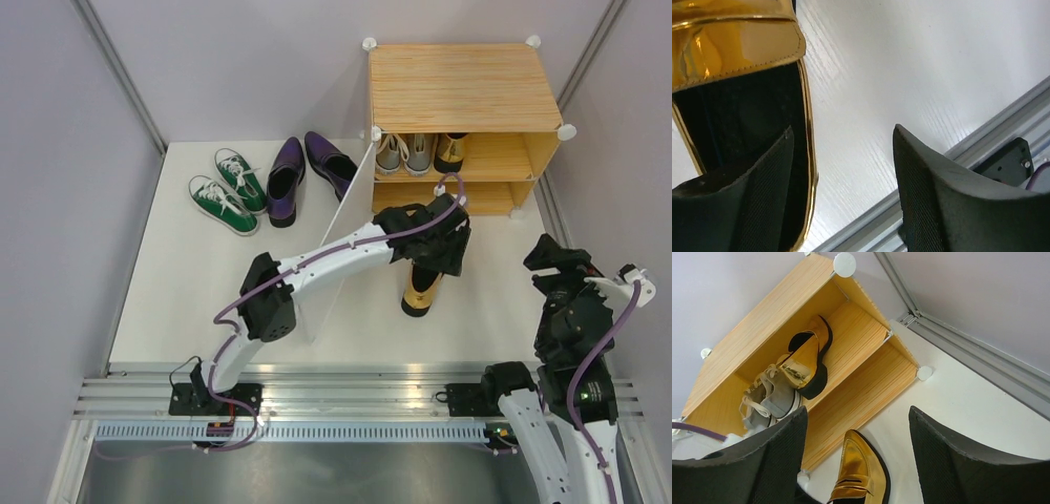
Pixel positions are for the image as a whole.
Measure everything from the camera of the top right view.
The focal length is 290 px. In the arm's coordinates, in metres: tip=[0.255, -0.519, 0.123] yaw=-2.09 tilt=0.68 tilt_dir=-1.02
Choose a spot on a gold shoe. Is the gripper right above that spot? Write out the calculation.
Gold shoe: pixel (717, 14)
Going straight down, the gripper lands at: (798, 85)
Offset right in the picture ≈ -0.053 m
Offset up in the picture ≈ 0.058 m
Picture right, in the arm's axes = (cos(yaw), sin(yaw)) = (cos(-2.09), sin(-2.09)) = (-0.496, -0.868)
Picture up, in the arm's axes = (-sin(yaw), cos(yaw)) = (0.868, -0.496)
Move = offset right × picture right + offset up × picture up = -0.053 × (-0.496, -0.868) + 0.058 × (0.868, -0.496) = (0.077, 0.017) m
Goal = tip + move = (0.255, -0.519) + (0.077, 0.017) = (0.332, -0.502) m
Distance to move = √(0.077² + 0.017²) = 0.079 m
Lined up (within 0.02 m)? 0.079 ≥ 0.02, so no
